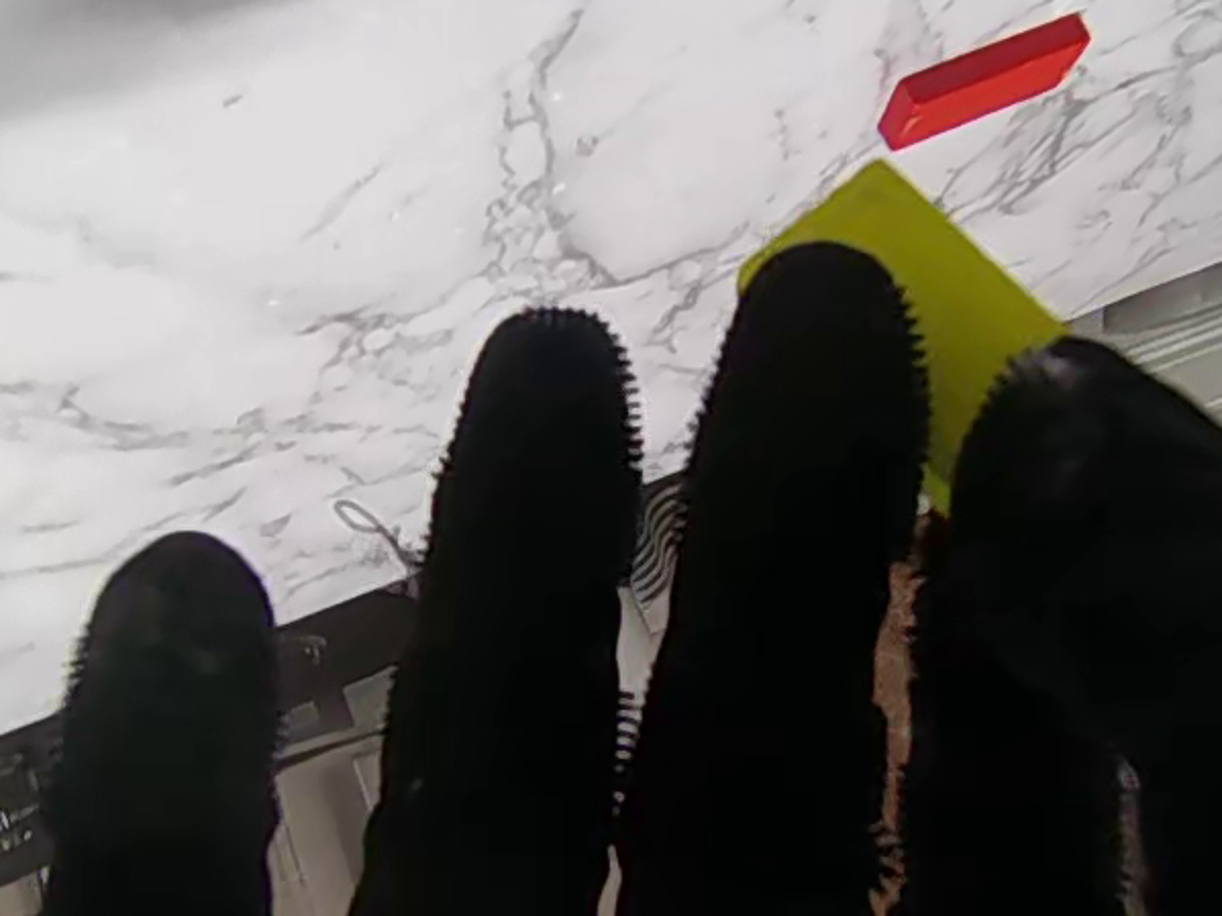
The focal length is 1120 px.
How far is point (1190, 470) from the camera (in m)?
0.073
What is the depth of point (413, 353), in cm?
26.6
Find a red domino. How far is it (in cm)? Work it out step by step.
Pixel: (1010, 70)
Opposite edges: (880, 121), (1087, 40)
Span in pixels = sqrt((1087 - 880)^2 + (121 - 40)^2) = 222 px
Actual span ≈ 4.7 cm
Distance = focal length * actual span / span in pixels = 1120 * 4.7 / 222 = 23.7 cm
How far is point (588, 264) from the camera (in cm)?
25.9
